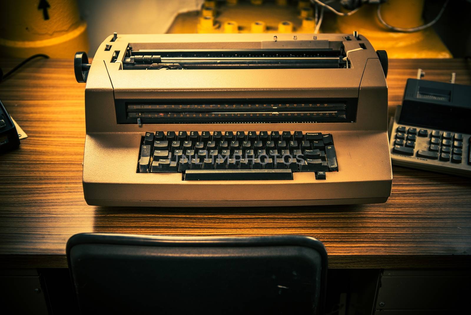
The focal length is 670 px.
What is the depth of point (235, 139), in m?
1.119
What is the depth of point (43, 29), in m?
1.509
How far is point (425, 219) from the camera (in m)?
1.077
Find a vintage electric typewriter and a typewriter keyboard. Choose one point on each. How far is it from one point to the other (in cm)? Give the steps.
Vintage electric typewriter: pixel (234, 119), depth ≈ 113.1 cm
Typewriter keyboard: pixel (237, 155), depth ≈ 109.0 cm
Offset in the image plane ≈ 6.0 cm
Depth offset = 113.1 − 109.0 = 4.1 cm
Total distance = √(offset in the image plane² + depth offset²) = √(6.0² + 4.1²) = 7.3 cm
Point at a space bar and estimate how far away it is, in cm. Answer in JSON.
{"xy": [239, 175], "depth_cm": 107.3}
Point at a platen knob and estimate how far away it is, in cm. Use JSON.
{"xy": [81, 66], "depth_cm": 114.6}
